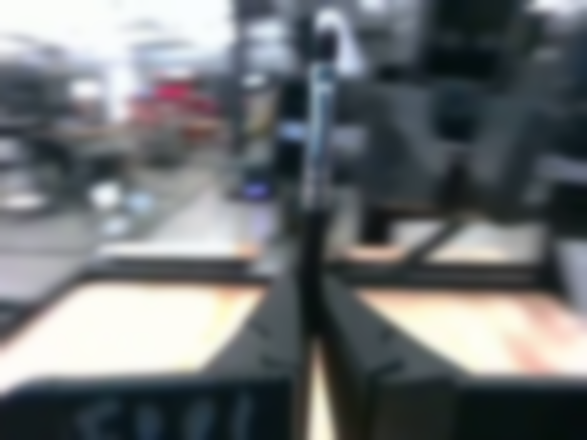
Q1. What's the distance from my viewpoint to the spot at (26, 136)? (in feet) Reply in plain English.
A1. Its depth is about 12.3 ft.

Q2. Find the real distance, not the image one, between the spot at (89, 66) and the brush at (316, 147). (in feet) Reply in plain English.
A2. Around 15.2 ft, point to point.

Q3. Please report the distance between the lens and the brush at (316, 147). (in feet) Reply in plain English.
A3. Estimated at 0.3 ft.

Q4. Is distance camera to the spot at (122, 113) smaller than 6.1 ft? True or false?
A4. false

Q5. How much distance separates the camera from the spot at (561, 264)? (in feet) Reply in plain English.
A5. Looks like 1.9 ft.

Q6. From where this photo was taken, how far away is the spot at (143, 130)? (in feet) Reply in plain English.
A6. 14.0 ft or so.

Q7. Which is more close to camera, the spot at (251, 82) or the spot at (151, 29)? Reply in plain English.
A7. That's the spot at (251, 82).

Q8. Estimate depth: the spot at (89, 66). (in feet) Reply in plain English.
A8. That's 12.9 ft.

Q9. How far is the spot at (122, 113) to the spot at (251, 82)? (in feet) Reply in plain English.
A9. They're about 12.3 ft apart.

